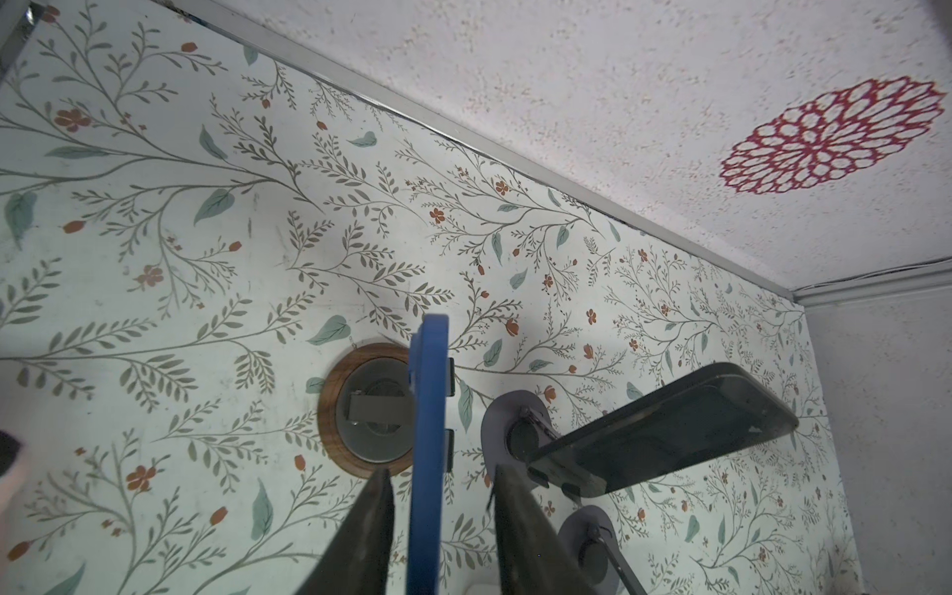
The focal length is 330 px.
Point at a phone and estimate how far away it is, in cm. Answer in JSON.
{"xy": [715, 412], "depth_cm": 17.7}
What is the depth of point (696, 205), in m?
0.50
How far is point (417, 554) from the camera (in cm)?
7.3
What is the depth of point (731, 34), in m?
0.29
